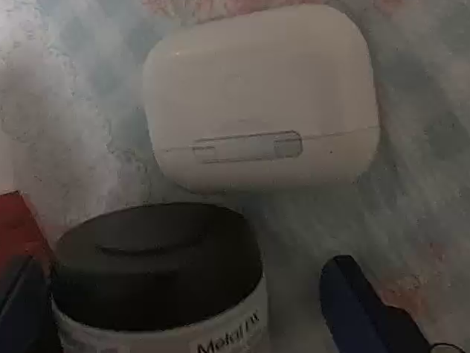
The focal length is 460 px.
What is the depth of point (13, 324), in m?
0.091
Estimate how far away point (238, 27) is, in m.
0.104
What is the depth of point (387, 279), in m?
0.105
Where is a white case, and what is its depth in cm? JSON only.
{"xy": [261, 97], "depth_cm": 10.0}
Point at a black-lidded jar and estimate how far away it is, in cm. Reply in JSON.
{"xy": [164, 313], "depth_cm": 9.0}
